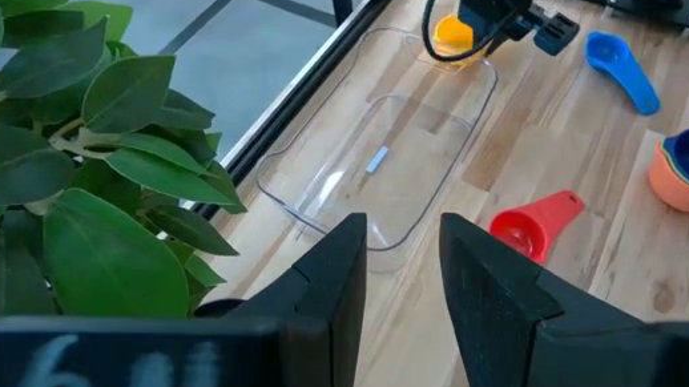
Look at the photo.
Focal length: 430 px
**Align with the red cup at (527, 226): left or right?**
right

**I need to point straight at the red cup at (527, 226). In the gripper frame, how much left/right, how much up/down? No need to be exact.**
right by 0.16 m; down by 0.17 m

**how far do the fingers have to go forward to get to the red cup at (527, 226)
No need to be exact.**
0.31 m

